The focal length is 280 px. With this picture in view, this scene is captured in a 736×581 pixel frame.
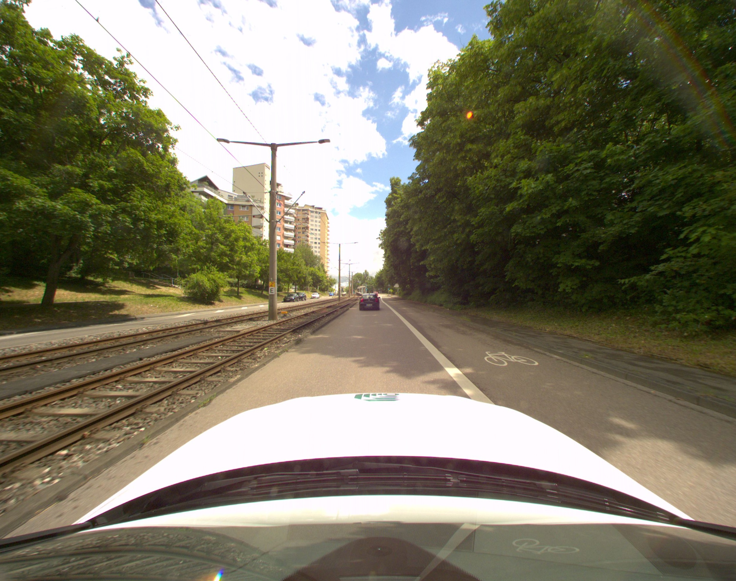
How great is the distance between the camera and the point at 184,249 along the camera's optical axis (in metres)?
17.1

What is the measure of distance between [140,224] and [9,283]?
6011 millimetres

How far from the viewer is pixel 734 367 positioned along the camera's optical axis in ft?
14.8

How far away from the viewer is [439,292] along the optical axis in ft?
86.6

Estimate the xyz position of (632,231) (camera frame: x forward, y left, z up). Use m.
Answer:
(7.27, -6.85, 1.51)

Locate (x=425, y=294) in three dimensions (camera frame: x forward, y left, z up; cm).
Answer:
(3426, -651, -70)

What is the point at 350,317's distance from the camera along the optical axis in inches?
654

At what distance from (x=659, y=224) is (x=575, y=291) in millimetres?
3543

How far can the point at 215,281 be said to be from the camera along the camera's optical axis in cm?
2801

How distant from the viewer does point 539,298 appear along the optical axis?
1245 centimetres

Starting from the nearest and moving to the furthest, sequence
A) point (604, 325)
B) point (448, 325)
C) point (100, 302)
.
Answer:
point (604, 325) → point (448, 325) → point (100, 302)

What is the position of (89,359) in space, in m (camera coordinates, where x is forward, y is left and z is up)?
(6.20, 6.38, -1.58)

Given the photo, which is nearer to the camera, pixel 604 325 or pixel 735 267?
pixel 735 267

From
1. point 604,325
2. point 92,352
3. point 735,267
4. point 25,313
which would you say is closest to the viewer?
point 735,267

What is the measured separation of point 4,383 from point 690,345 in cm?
1248

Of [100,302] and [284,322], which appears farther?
[100,302]

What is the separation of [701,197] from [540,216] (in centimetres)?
358

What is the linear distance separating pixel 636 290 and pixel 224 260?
32.2 meters

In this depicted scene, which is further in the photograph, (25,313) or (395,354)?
(25,313)

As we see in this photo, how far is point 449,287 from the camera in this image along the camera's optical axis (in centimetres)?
2102

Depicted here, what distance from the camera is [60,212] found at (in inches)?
443

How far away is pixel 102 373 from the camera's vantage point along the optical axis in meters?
5.43

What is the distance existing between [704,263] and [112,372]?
1219cm
